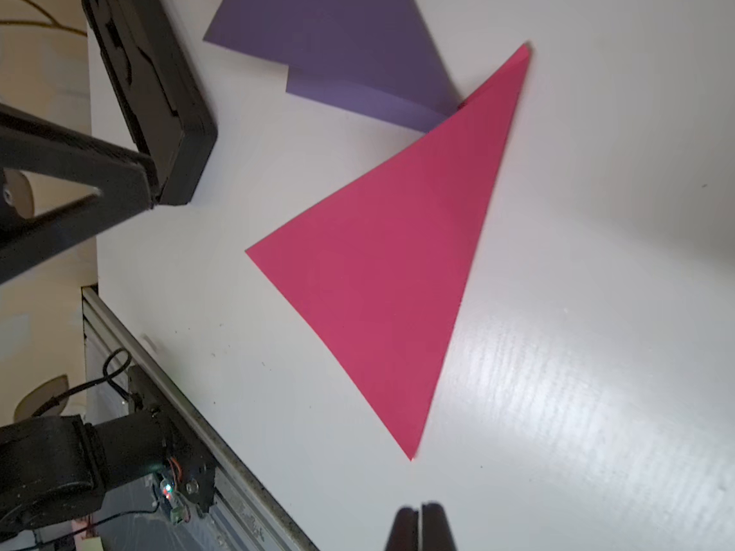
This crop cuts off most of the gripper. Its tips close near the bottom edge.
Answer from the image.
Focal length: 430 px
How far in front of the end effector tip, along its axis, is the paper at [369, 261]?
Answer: 153 mm.
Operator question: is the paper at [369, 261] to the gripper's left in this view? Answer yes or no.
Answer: Yes.
